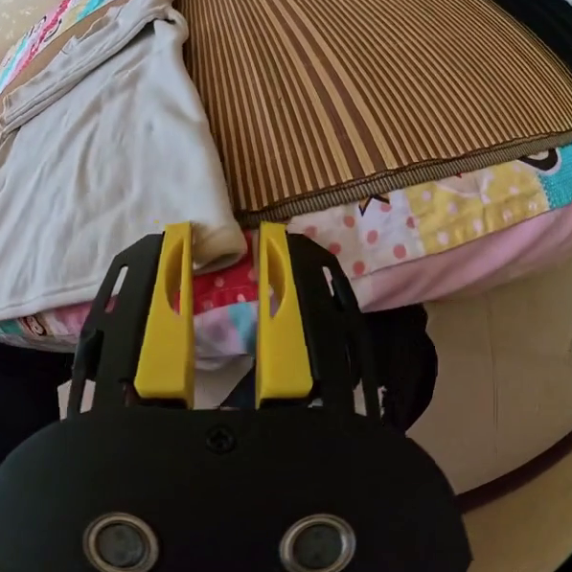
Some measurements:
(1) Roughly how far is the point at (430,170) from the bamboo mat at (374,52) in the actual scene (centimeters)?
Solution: 11.6 cm
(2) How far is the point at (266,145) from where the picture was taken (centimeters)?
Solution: 16.7 cm
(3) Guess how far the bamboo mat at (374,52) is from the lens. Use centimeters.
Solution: 16.2 cm
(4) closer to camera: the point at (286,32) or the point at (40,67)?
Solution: the point at (286,32)
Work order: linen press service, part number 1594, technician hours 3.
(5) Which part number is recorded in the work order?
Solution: The recorded part number is 1594.
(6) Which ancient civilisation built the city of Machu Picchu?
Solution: Machu Picchu was built by the Inca civilisation.
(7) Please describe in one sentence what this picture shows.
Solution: A black gripper with yellow fingers is positioned before a surface covered in colourful patterned fabric, on which lie a pale garment or cloth and a brown striped mat.
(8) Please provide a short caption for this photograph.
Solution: Gripper approaching a pale cloth
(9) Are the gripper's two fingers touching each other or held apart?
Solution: The two fingers are held apart.
